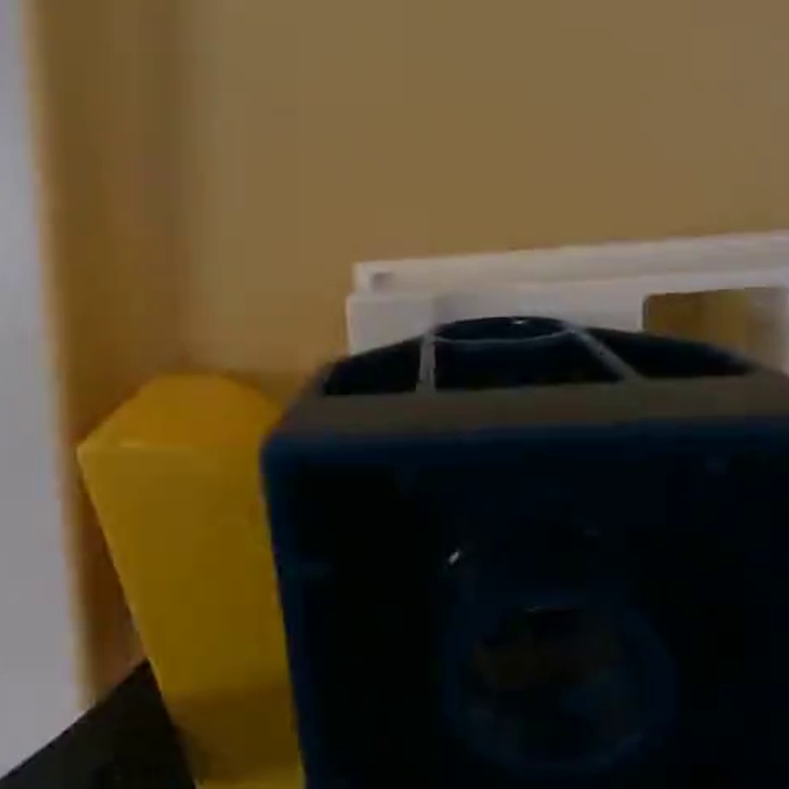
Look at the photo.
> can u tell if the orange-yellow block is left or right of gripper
left
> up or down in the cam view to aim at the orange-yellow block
up
